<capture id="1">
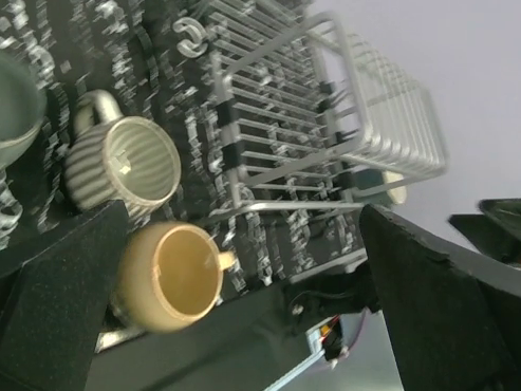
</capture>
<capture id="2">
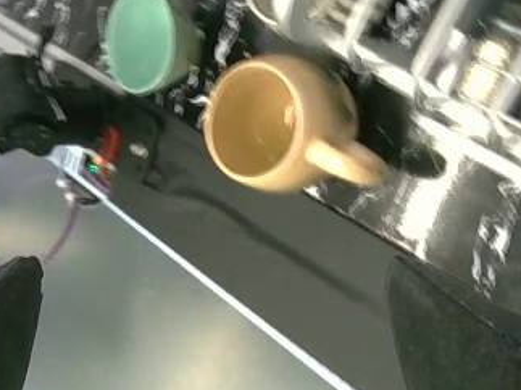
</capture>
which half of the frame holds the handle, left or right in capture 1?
left
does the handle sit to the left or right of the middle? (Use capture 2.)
right
